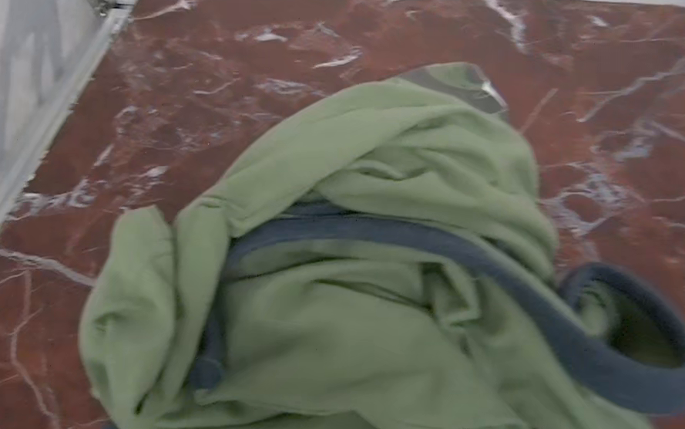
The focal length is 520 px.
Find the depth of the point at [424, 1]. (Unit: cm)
roughly 42.2 cm
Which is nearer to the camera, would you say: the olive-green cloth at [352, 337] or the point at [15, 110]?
the olive-green cloth at [352, 337]
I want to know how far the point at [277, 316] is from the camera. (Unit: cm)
roughly 21.3 cm
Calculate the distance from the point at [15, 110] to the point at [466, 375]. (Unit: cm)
roughly 40.2 cm
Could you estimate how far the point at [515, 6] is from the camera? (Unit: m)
roughly 0.420 m
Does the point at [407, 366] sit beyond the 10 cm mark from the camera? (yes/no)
yes
